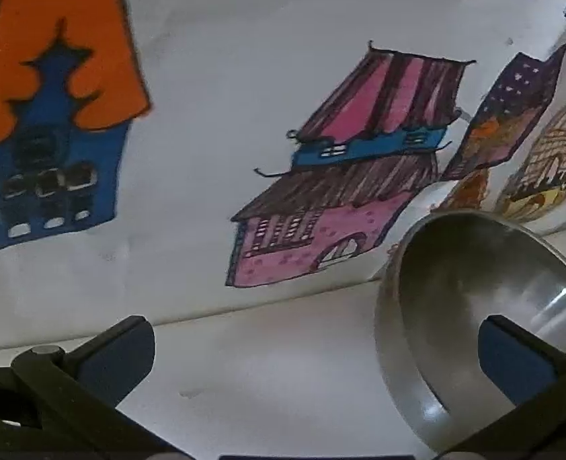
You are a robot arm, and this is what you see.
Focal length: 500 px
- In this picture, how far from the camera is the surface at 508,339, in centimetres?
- About 11 cm from the camera.
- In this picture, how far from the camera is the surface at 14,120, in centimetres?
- About 10 cm from the camera.
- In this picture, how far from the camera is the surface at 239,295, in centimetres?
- About 20 cm from the camera.
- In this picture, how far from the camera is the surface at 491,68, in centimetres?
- About 15 cm from the camera.
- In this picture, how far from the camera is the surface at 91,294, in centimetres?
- About 16 cm from the camera.
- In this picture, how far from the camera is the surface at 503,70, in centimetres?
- About 16 cm from the camera.
